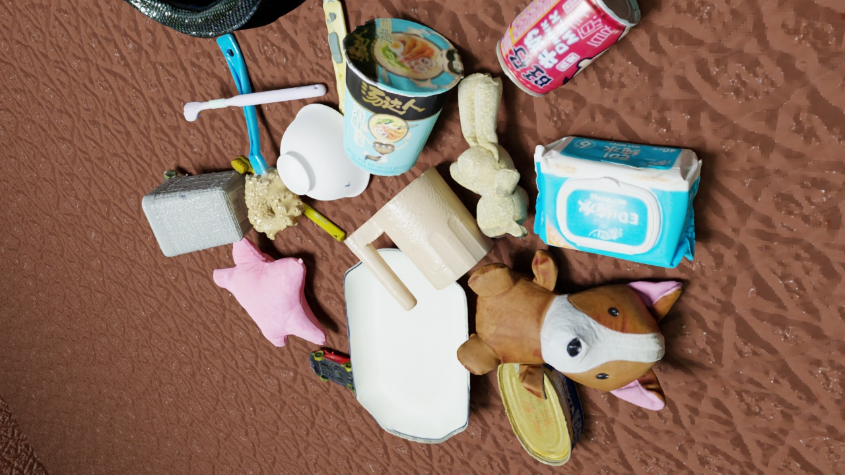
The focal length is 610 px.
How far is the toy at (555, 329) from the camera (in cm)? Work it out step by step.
Opposite edges: (468, 280), (670, 310)
Physical span across the view ≈ 19.5 cm
Apparent span = √((670 − 468)² + (310 − 280)²) = 204 px
Depth = focal length × physical span / apparent span = 610 × 19.5 / 204 = 58.3 cm
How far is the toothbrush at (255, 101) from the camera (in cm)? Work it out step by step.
Opposite edges: (183, 113), (326, 89)
Physical span across the view ≈ 16.9 cm
Apparent span = √((326 − 183)² + (113 − 89)²) = 145 px
Depth = focal length × physical span / apparent span = 610 × 16.9 / 145 = 71.1 cm
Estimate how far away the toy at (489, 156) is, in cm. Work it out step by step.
Opposite edges: (464, 78), (500, 236)
Physical span across the view ≈ 15.3 cm
Apparent span = √((500 − 464)² + (236 − 78)²) = 162 px
Depth = focal length × physical span / apparent span = 610 × 15.3 / 162 = 57.6 cm
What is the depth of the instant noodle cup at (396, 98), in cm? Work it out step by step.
Opposite edges: (398, 18), (398, 175)
Physical span across the view ≈ 15.0 cm
Apparent span = 175 − 18 = 157 px
Depth = focal length × physical span / apparent span = 610 × 15.0 / 157 = 58.3 cm
